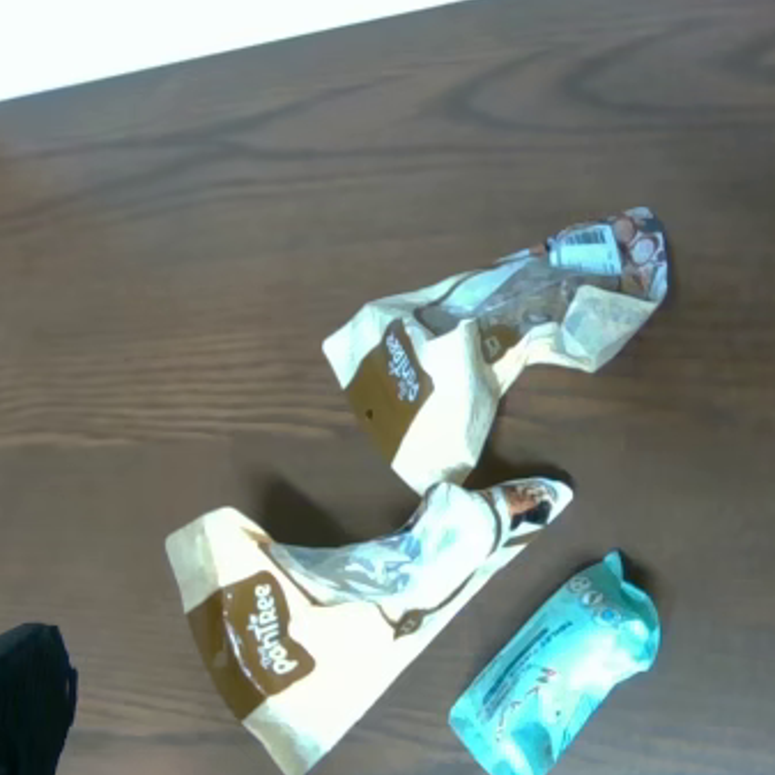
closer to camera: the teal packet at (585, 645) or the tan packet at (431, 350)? the teal packet
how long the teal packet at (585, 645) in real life about 4.5 inches
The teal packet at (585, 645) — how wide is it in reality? about 2.1 inches
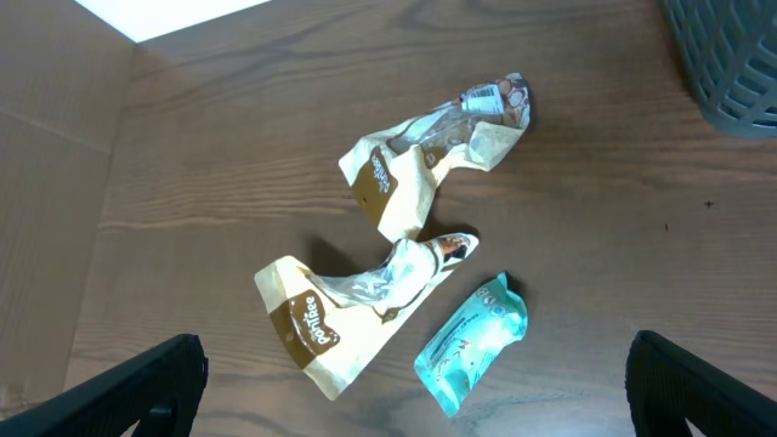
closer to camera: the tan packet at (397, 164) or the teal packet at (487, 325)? the teal packet
